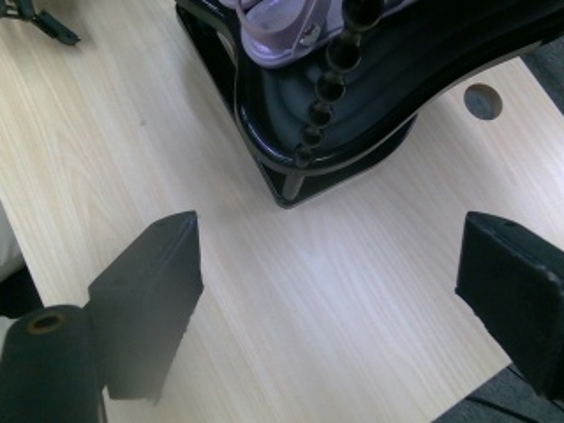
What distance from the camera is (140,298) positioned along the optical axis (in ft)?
0.223

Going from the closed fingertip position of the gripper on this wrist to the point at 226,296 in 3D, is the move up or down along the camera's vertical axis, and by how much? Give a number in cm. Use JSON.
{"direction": "down", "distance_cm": 7.3}

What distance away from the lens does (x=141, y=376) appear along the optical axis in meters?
0.071

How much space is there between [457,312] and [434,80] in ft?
0.772

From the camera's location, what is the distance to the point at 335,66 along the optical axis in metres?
0.178

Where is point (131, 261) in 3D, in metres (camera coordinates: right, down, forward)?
(-0.030, 0.010, 0.077)

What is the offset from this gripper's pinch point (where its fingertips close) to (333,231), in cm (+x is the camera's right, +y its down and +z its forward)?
(4.0, 1.2, 27.8)

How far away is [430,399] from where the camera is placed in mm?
356

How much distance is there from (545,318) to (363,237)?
324 millimetres

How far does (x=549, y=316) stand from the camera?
0.068m

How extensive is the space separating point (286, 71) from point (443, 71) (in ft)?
0.388

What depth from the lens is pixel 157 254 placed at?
3.12 inches

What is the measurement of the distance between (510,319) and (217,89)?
39.1cm

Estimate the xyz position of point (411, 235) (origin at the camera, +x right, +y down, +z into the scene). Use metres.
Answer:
(0.136, 0.025, 0.396)

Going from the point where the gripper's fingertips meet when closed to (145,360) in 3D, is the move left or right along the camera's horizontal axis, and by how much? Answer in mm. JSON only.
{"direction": "left", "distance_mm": 38}

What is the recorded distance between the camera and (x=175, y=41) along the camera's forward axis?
1.415 ft

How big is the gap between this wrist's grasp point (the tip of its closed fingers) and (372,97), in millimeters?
206

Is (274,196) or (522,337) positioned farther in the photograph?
(274,196)

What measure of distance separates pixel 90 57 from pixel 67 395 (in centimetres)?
45.1

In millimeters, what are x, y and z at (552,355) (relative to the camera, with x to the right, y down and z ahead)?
(50, 27, 68)

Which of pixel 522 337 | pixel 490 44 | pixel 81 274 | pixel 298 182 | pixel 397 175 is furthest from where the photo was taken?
pixel 397 175

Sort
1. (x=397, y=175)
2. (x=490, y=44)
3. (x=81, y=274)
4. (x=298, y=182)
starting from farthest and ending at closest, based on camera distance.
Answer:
(x=397, y=175) > (x=81, y=274) > (x=298, y=182) > (x=490, y=44)

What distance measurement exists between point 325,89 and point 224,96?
233 millimetres

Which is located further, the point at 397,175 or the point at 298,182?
the point at 397,175

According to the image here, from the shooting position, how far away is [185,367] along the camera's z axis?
0.347 metres

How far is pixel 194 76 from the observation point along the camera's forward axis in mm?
422

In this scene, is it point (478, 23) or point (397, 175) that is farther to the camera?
point (397, 175)
